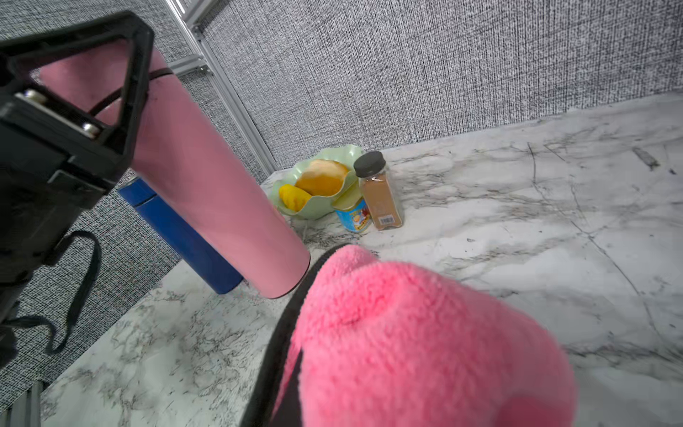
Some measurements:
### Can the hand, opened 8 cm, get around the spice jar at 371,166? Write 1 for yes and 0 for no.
1

